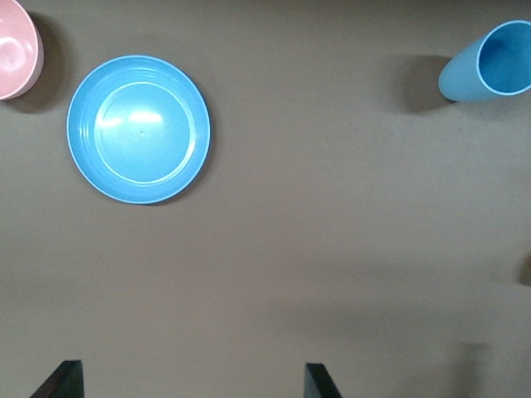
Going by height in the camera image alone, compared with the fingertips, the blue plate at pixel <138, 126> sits higher.
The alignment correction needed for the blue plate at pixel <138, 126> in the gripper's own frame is 10.3 centimeters left and 16.8 centimeters up.
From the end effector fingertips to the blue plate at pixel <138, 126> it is 43.6 centimeters.
